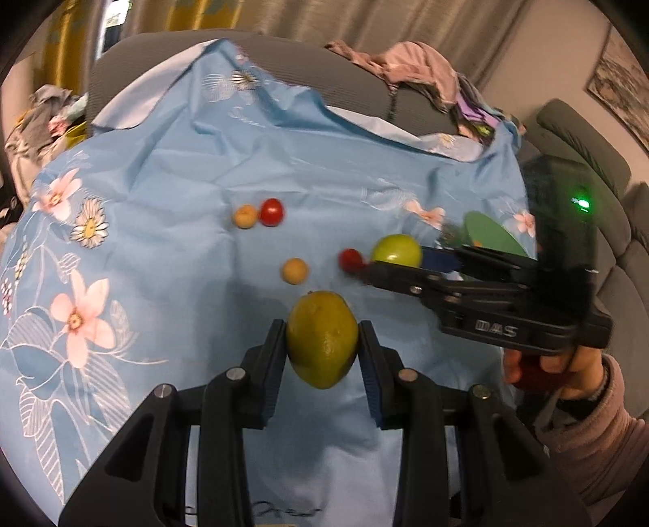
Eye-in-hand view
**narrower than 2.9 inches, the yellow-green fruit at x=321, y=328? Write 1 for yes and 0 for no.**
1

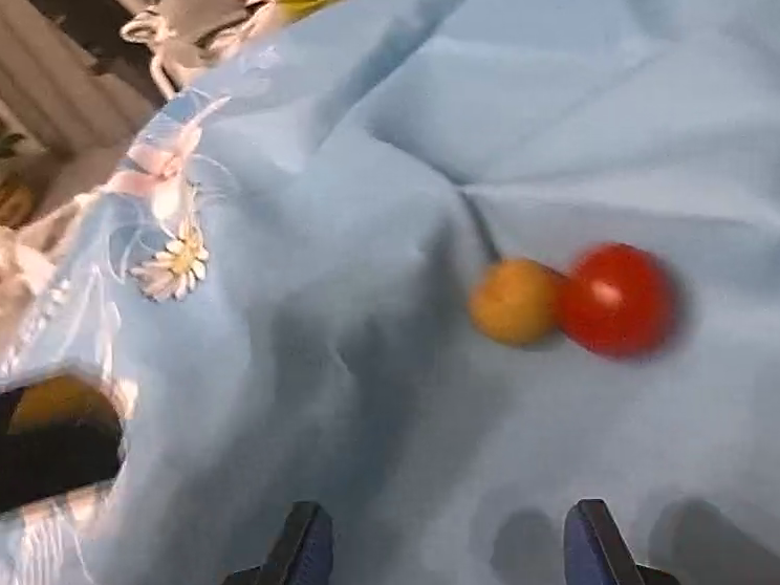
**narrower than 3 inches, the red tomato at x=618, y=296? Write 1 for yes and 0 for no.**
1

